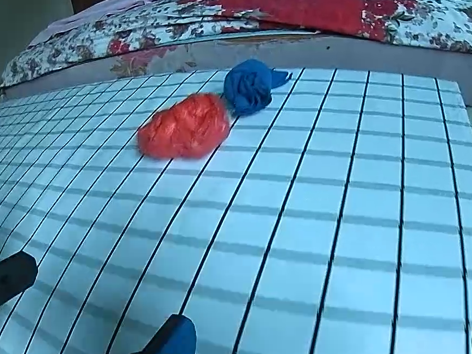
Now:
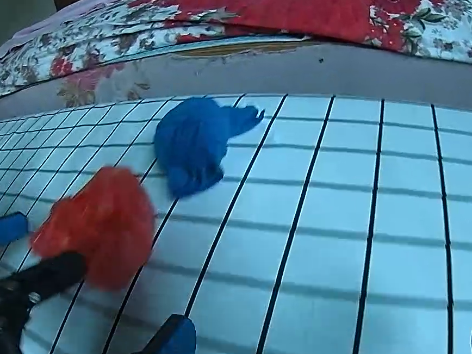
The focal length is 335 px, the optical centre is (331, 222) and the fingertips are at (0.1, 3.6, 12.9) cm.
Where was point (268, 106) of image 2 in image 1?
[291, 74]
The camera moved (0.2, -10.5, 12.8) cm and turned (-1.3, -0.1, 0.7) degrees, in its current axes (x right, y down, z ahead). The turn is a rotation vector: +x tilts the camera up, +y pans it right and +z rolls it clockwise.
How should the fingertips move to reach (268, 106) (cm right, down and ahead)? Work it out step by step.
Same point in image 1: (291, 74)
Lens distortion: too large to triangulate
Depth by eye ≈ 28.6 cm
Right of the camera ≈ -5.7 cm
Down from the camera ≈ -10.6 cm
From the fingertips = (right, down, depth) - fingertips = (-5.7, -10.6, 28.6) - (0.1, 3.6, 12.9) = (-5.8, -14.2, 15.7) cm
Is that point where the fingertips would close? no
